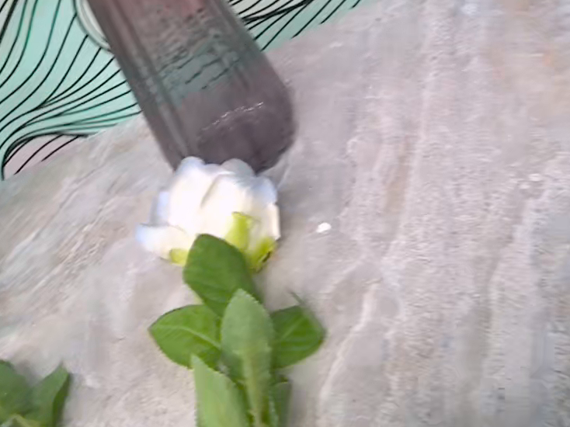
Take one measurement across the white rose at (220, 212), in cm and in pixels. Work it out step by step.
True size ≈ 7.2 cm
Edge pixels: (153, 208), (278, 216)
Size in the image = √((278 − 153)² + (216 − 208)²) = 125 px
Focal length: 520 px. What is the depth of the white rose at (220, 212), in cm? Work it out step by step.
Depth = focal length × true size ÷ size in the image = 520 × 7.2 ÷ 125 = 30.0 cm
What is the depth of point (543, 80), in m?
0.33
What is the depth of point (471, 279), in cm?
25.8
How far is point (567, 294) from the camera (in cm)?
23.6
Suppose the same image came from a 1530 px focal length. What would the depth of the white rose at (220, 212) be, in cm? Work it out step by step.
Depth = focal length × true size ÷ size in the image = 1530 × 7.2 ÷ 125 = 88.1 cm
